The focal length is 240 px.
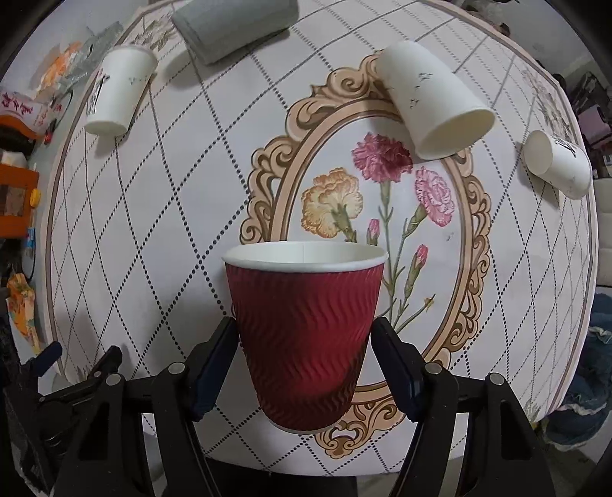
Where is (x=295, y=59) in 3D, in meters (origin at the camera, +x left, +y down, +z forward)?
(0.008, -0.194, 0.166)

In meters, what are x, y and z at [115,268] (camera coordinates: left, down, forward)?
(0.187, 0.009, 0.179)

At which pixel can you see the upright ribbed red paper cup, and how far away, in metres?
(303, 328), 0.083 metres

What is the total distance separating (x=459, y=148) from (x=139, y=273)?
0.30 metres

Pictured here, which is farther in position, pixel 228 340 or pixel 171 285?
pixel 171 285

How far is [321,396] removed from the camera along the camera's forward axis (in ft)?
0.32

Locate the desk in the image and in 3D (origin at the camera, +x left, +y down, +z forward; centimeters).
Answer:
(191, 214), at (9.1, -3.7, 17.4)

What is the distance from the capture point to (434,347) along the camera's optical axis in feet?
0.56

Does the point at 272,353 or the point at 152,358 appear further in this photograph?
the point at 152,358

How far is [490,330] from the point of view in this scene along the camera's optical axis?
0.557 feet

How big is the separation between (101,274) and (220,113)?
20.0cm

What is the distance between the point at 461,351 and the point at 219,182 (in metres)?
0.26

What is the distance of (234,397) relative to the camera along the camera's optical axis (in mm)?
178

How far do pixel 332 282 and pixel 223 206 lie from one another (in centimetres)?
12.9

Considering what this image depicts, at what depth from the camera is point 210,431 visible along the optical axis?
0.18 m

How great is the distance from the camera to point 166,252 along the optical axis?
0.18 meters

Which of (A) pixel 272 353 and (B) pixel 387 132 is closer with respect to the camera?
(A) pixel 272 353

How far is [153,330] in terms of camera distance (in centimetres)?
17.9

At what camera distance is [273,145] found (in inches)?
6.73
